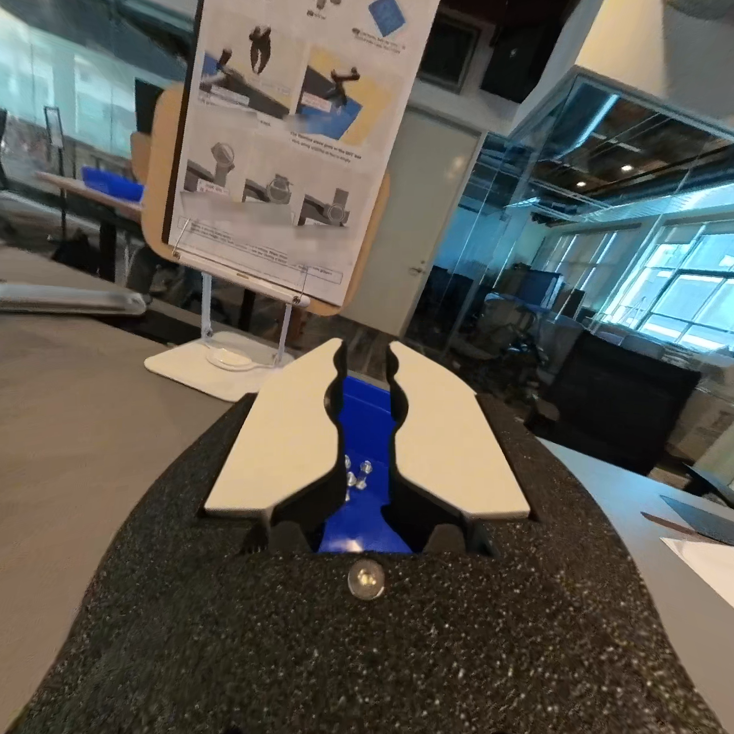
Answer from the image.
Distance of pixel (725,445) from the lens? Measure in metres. about 2.956 metres
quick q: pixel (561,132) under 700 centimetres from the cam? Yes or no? yes
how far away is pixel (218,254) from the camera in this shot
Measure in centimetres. about 46.7 centimetres
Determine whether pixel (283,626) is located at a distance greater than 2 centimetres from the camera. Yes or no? yes
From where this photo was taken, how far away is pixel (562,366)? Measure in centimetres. about 135.6 centimetres
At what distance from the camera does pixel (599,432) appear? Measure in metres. about 1.281 metres
